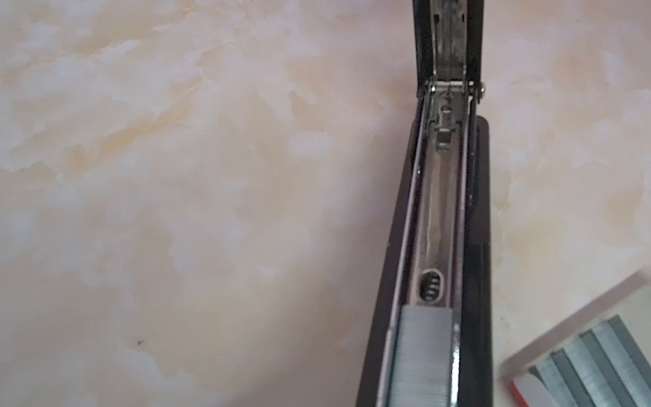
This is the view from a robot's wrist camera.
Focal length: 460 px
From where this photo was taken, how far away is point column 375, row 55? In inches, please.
8.5 in.
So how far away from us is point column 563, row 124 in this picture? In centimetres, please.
19.3 cm.
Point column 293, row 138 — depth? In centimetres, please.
19.4 cm.
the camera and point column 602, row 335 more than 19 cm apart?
No.
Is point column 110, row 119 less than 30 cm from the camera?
Yes.
